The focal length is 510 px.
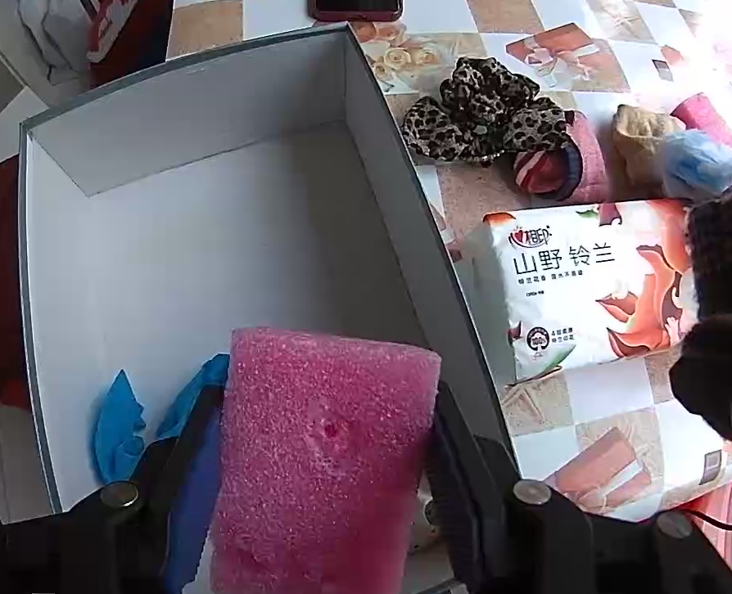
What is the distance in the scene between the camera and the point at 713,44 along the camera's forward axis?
40.3cm

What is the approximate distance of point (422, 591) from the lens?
0.184 metres

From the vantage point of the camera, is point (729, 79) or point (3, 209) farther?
point (3, 209)

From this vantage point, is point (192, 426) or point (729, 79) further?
point (729, 79)

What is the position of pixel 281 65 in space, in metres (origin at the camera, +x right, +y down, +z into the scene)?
(-0.048, -0.136, 0.271)

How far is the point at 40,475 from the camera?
2.538 feet

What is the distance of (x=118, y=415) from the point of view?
0.258 metres

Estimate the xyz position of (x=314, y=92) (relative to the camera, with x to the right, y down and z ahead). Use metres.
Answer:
(-0.032, -0.132, 0.305)

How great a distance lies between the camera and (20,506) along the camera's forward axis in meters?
0.755

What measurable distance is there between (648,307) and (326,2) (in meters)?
0.337

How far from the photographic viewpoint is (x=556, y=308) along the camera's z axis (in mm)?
255

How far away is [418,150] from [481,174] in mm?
54

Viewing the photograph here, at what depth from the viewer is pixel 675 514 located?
0.071 meters

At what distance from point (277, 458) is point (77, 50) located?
3.858 ft

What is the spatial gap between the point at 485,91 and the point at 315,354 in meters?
0.274

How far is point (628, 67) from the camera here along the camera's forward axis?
0.382 meters

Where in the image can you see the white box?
[188,236]

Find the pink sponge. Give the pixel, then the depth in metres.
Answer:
(323, 469), 0.105 metres

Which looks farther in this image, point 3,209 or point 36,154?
point 3,209
